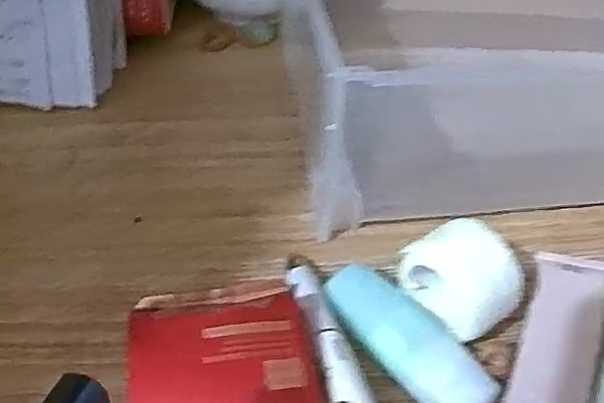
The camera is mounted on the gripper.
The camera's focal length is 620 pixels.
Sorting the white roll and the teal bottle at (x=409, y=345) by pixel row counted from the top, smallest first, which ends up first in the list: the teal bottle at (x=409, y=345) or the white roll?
the white roll
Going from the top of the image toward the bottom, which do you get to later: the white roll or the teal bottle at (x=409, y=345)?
the teal bottle
